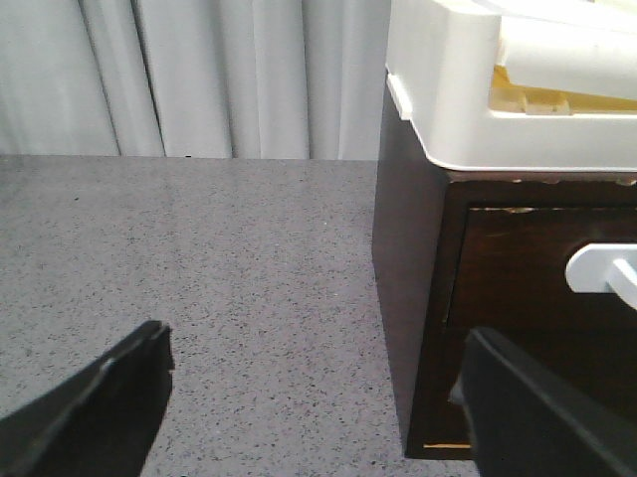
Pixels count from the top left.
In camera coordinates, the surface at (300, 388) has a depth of 0.389m.
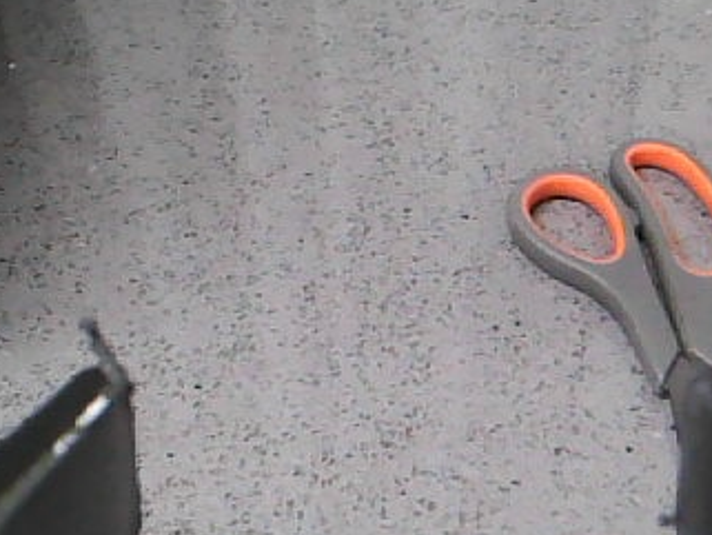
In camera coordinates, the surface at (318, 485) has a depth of 0.311m.
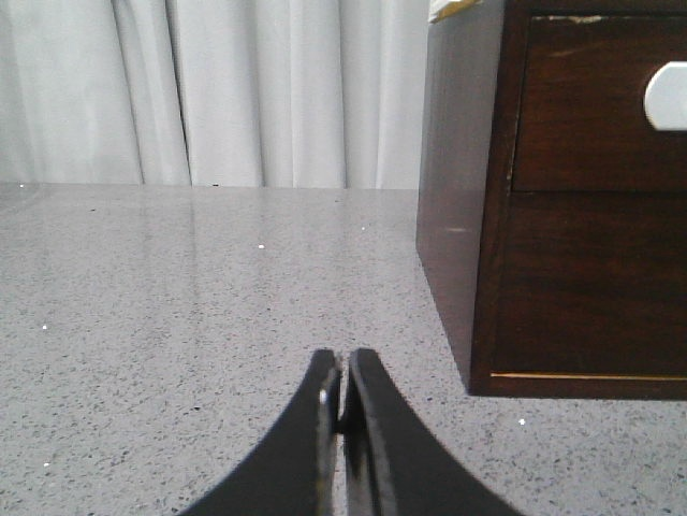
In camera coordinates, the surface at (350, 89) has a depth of 0.730m.
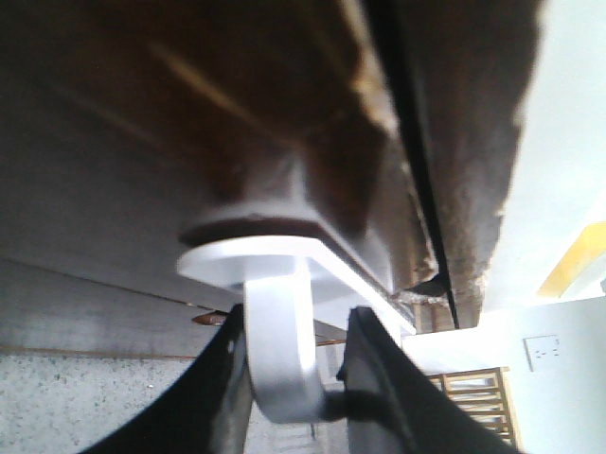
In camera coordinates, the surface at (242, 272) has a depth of 0.094m.
